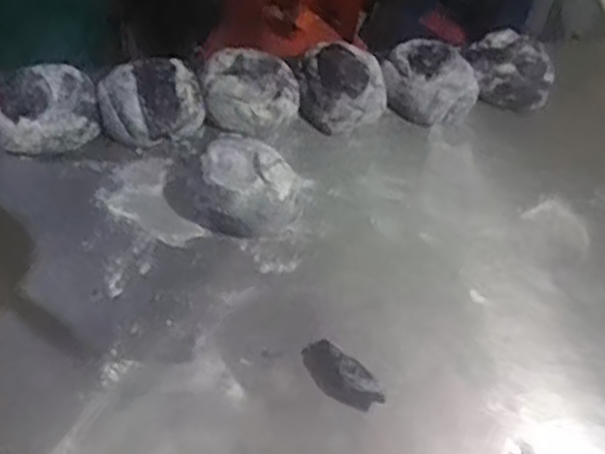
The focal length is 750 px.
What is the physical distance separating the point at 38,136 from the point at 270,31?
53.5 cm

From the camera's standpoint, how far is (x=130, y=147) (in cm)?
85.1

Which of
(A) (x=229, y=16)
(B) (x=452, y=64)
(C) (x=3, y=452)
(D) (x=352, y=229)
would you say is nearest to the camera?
(C) (x=3, y=452)

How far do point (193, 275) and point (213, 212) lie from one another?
69 millimetres

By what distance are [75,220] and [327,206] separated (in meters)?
0.270

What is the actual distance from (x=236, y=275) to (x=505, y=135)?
38.8 centimetres

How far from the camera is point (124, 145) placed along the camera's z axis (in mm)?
849

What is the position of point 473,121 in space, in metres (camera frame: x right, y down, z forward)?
(0.210, -0.129, 0.918)

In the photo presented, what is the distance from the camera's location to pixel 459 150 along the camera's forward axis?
892mm

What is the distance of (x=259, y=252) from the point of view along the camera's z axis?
779 mm

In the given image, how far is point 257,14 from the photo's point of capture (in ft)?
4.044

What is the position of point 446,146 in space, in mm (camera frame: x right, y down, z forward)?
(173, -96, 899)

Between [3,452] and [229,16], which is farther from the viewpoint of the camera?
[229,16]

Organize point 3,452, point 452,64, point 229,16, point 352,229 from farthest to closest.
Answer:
point 229,16 > point 452,64 > point 352,229 > point 3,452

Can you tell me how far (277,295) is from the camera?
741 mm

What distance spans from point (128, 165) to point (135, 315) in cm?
19.5

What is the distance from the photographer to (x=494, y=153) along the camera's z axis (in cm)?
89.4

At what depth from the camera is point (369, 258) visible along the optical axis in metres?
0.784

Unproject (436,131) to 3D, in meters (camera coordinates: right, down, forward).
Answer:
(0.163, -0.116, 0.912)

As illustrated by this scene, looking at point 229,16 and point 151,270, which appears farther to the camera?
point 229,16

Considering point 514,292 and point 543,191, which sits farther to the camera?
point 543,191

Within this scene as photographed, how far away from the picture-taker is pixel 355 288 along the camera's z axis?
0.754 metres

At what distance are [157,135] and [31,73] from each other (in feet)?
0.556
